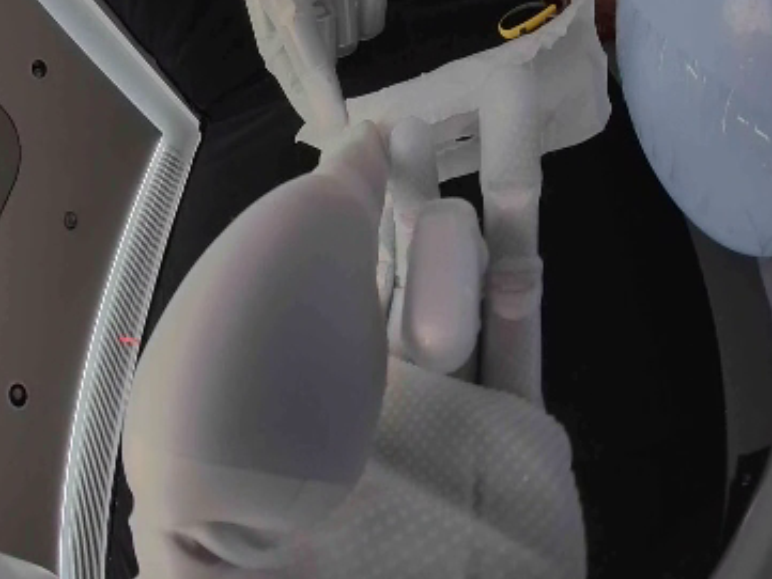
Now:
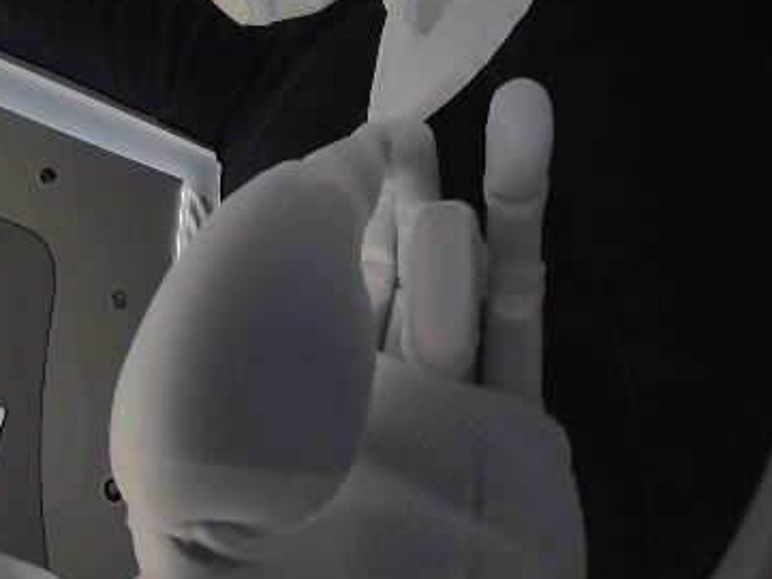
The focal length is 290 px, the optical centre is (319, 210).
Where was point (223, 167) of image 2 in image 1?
[203, 139]
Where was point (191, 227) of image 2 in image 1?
[157, 182]
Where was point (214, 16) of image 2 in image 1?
[241, 4]
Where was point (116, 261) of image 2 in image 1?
[79, 182]
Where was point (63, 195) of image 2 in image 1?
[47, 94]
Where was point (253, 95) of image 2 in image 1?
[251, 91]
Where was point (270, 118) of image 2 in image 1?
[258, 124]
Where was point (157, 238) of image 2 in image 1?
[122, 177]
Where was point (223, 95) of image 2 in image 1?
[224, 76]
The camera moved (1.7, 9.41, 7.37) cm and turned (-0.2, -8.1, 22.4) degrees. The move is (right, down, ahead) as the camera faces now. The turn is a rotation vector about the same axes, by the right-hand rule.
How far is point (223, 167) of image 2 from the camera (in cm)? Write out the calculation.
Match in image 1: (203, 139)
Lens distortion: too large to triangulate
Depth by eye: about 150.6 cm
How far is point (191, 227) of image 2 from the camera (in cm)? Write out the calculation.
Match in image 1: (157, 182)
Lens distortion: too large to triangulate
Depth by eye: about 129.7 cm
